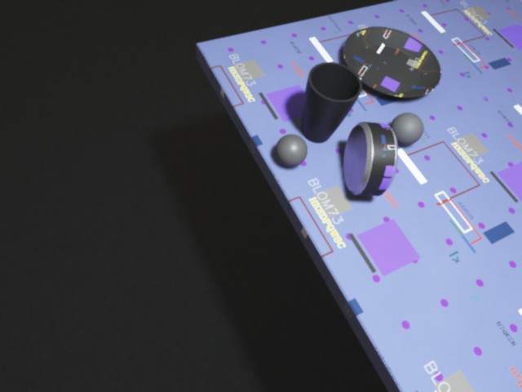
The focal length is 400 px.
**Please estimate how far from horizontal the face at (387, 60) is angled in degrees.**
0

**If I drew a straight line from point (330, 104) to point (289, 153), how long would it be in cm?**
7.1

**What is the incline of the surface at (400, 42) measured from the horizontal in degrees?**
33

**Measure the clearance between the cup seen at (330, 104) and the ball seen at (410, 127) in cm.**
7.1

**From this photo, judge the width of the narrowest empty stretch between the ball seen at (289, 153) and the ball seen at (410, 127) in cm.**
12.4

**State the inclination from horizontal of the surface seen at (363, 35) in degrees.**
38

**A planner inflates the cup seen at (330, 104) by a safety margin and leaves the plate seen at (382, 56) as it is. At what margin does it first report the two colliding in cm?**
8.0

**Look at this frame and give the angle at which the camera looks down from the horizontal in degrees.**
59

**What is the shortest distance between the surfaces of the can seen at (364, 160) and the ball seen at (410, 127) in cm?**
4.2

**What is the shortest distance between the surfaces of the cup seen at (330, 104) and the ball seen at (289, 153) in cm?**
2.0

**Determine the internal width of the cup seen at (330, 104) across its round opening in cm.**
5.7

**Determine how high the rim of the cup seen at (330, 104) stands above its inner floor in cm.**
8.4

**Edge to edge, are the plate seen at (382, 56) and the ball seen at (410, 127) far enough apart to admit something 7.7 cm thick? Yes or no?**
no

